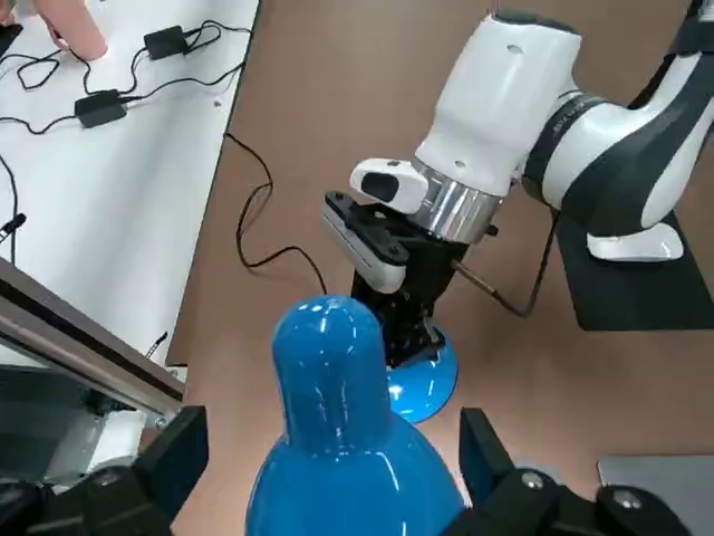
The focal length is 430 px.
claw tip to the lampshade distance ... 3 cm.
